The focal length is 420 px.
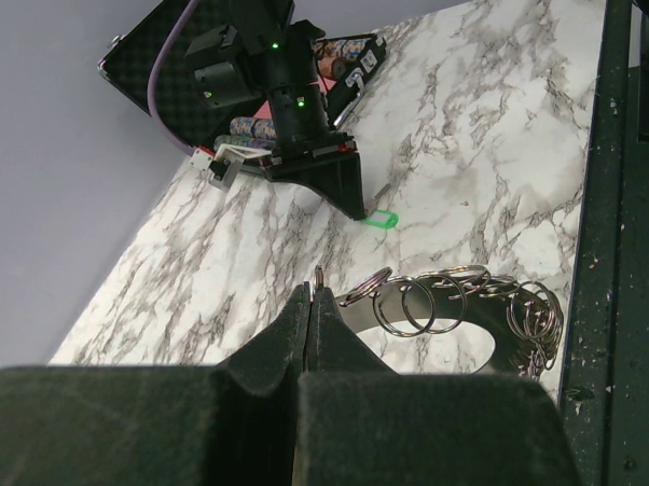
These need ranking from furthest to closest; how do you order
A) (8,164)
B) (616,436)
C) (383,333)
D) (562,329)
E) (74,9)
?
(74,9), (8,164), (383,333), (562,329), (616,436)

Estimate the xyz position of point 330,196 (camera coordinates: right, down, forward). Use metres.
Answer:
(0.007, -0.051, 0.469)

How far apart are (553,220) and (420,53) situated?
1.282ft

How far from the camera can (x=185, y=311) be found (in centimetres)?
57.2

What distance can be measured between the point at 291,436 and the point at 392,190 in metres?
0.469

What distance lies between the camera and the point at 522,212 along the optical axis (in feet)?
1.320

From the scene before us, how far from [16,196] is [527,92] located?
2.408 feet

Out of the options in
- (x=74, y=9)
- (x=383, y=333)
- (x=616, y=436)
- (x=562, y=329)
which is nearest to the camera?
(x=616, y=436)

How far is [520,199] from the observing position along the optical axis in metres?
0.412

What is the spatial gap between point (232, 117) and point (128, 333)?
0.407m

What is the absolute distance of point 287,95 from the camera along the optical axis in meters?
0.417

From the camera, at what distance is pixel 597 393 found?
29.2 centimetres

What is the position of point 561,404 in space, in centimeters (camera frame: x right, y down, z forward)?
(17.3, 11.8, 30.1)

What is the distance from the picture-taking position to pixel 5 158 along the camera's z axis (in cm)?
63.3

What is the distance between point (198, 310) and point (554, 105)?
49.5 cm

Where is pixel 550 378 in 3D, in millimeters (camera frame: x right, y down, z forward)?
(170, 102, 312)

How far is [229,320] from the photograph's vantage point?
1.707ft

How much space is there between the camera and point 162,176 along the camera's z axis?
83.7 centimetres

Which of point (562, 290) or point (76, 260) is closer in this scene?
point (562, 290)

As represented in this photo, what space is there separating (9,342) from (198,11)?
24.57 inches

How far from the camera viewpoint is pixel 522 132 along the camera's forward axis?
1.509ft

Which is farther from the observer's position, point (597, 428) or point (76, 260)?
point (76, 260)

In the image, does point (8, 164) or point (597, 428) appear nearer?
point (597, 428)
